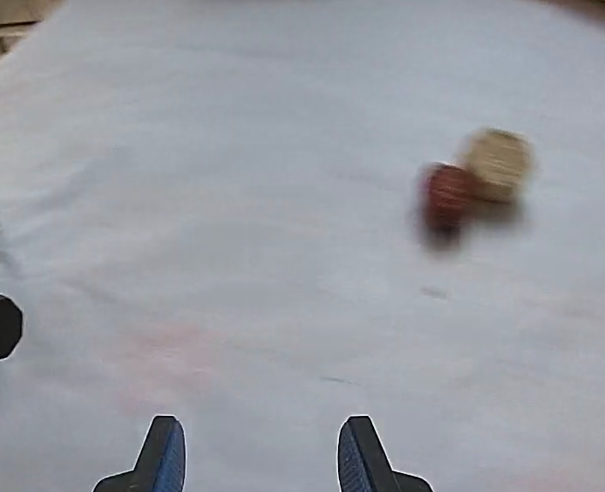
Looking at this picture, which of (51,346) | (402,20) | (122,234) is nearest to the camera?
(51,346)

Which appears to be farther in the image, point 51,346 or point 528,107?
point 528,107

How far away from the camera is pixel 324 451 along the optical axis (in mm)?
159

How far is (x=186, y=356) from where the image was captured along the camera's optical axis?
187 millimetres

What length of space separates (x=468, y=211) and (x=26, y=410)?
19.3 centimetres

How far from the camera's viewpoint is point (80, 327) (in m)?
0.200

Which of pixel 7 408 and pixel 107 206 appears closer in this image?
pixel 7 408

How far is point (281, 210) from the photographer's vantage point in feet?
0.731

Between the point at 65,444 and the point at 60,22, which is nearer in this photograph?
the point at 65,444

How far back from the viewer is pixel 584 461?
14.3 cm

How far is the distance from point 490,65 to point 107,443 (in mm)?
262

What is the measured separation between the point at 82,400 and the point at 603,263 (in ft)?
0.687

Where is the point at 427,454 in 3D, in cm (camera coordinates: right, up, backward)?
(4.0, -6.4, -15.4)

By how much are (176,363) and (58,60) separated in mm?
283

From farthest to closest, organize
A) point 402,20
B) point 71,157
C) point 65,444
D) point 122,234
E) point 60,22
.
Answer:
1. point 60,22
2. point 402,20
3. point 71,157
4. point 122,234
5. point 65,444

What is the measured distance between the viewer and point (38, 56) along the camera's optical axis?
0.365 metres

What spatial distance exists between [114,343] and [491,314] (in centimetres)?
14.2

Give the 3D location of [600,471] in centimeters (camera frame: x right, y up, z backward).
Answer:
(9.9, -6.9, -14.0)

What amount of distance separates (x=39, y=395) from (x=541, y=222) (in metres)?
0.213

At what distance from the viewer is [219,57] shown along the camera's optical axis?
30.6 cm

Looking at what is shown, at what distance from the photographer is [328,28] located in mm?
310

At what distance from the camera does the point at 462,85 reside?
25.9 cm

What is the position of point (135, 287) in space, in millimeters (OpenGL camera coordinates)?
(-68, -16, -209)
